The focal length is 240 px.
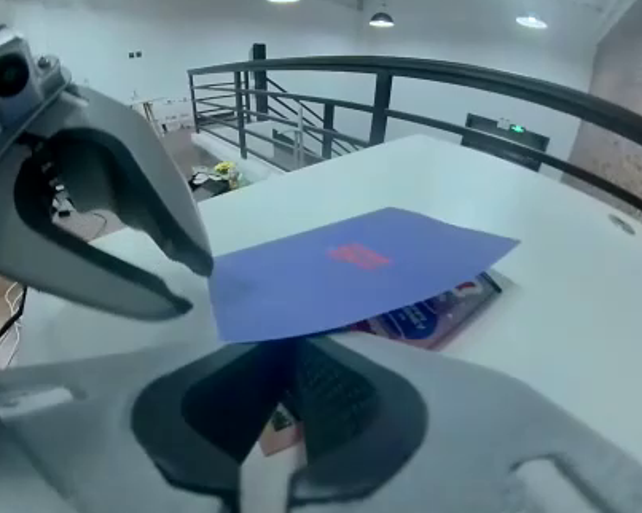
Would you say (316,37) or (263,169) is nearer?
(263,169)

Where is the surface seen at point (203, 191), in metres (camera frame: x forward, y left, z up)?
(1.605, 0.875, 0.457)

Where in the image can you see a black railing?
(446, 85)

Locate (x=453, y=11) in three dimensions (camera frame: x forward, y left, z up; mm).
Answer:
(3248, -3135, 4992)

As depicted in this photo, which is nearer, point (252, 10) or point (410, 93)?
point (252, 10)

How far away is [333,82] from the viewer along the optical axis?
5015mm

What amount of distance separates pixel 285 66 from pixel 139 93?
3.452m

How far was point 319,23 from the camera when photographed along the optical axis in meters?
3.822

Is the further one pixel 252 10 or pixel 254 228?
pixel 252 10

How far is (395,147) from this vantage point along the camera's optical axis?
47.0 centimetres

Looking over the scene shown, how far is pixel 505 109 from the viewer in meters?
3.945

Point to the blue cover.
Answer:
[359,263]

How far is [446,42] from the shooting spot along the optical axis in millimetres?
3760

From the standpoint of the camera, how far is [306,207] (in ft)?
0.915

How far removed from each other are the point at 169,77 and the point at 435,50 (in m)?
5.689

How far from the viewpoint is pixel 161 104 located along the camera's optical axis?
294.6 centimetres

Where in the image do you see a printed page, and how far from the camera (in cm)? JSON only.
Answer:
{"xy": [442, 309], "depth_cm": 18.8}

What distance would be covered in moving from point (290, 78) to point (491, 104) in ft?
14.800

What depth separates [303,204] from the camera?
28.3cm

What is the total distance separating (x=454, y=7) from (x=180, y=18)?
18.398ft
